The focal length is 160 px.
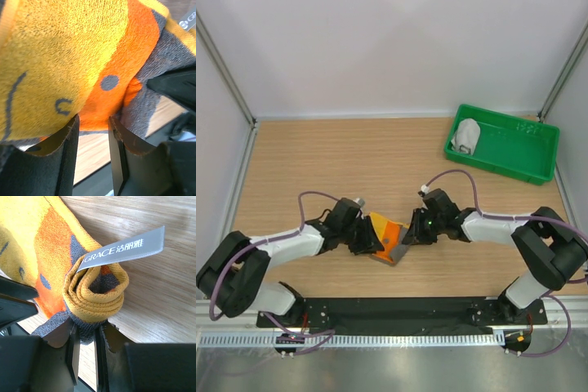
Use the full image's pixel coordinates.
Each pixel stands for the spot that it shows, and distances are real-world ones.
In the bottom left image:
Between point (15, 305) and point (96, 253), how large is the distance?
0.117m

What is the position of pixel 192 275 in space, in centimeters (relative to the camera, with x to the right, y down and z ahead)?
(5.6, -1.1, 9.7)

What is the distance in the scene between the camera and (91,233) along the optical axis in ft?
0.416

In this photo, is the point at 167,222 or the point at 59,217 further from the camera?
the point at 59,217

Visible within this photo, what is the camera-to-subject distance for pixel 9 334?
1.178 feet

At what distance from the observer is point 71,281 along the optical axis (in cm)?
10.6

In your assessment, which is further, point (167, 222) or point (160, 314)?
point (160, 314)

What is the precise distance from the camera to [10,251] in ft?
0.614

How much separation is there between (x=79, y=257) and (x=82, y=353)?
146 millimetres

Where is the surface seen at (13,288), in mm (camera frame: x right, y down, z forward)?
(-104, -6, 190)

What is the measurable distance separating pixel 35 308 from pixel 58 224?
9.6 cm

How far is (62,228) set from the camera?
0.129 m

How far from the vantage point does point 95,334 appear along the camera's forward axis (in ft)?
0.360

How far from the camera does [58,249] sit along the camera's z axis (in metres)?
0.136

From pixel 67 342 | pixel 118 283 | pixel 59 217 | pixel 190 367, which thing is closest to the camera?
pixel 190 367

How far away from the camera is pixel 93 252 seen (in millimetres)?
99
